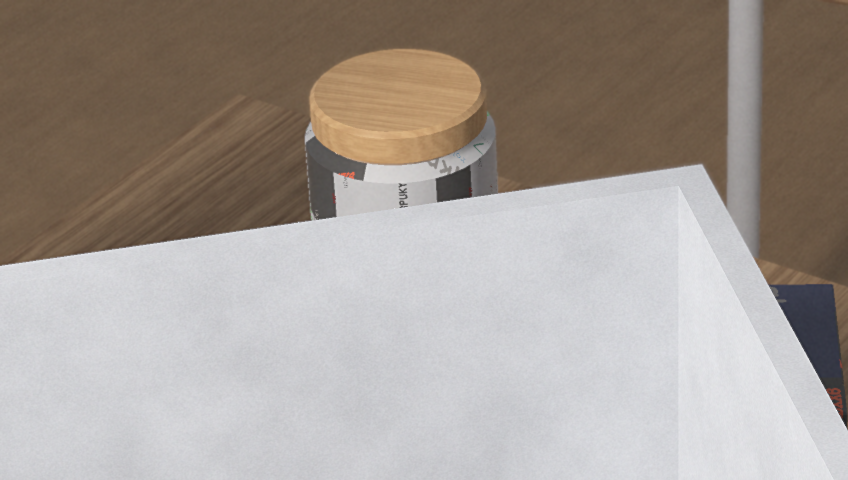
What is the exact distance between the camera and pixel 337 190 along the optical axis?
44.40 inches

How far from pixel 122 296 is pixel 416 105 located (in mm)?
252

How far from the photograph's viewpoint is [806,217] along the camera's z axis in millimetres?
2862

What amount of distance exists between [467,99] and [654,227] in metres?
0.215

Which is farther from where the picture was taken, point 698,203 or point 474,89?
point 474,89

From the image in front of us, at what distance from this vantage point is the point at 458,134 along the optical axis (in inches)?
44.00

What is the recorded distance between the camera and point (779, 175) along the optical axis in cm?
293.1

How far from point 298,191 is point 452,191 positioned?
0.769 ft

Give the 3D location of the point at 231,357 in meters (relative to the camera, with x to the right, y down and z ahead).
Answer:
(-0.061, 0.037, 0.920)

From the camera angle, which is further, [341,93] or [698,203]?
[341,93]

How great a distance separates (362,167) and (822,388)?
333 millimetres

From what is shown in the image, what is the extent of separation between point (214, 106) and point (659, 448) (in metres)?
2.161

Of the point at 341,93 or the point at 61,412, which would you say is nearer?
the point at 61,412

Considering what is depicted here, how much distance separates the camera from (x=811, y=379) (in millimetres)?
828

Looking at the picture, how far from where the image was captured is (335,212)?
44.68 inches

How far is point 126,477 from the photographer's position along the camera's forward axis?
936 millimetres

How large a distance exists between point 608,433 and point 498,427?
3.8 centimetres

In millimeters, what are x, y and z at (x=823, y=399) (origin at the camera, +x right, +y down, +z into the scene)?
(112, 45, 819)

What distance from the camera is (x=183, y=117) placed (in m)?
3.086

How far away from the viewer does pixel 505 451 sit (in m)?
0.961

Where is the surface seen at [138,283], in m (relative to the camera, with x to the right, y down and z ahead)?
(-0.088, 0.013, 0.899)
